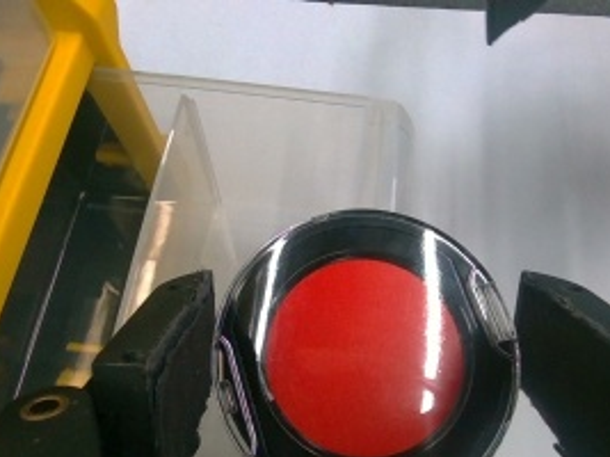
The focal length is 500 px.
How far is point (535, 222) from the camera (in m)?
0.263
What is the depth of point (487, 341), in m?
0.084
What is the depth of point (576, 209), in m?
0.266
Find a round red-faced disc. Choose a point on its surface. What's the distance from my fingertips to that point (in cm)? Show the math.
Where the fingertips would meet: pixel (364, 307), depth ≈ 11.4 cm
Round red-faced disc: pixel (364, 348), depth ≈ 8.4 cm
Forward = object depth - fingertip depth = 8.4 - 11.4 = -3.0 cm
Right of the fingertips ≈ -0.3 cm
Down from the fingertips ≈ 0.5 cm
Straight-line distance = √(forward² + right² + down²) = √((-3.0)² + (-0.3)² + 0.5²) = 3.1 cm
